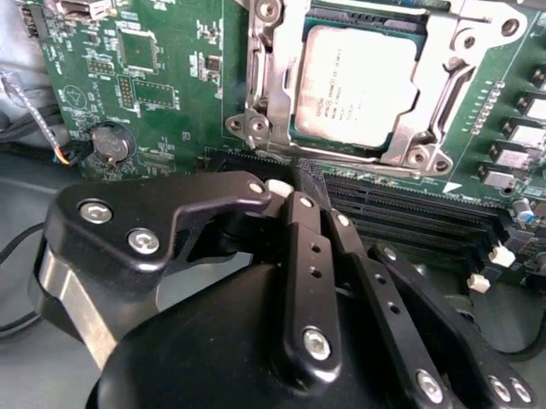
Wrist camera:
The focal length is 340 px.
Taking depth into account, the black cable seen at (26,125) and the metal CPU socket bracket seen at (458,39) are twenty-three centimetres apart.
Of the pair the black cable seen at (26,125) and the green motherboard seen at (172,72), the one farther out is the black cable.
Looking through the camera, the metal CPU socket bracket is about eleven centimetres away.
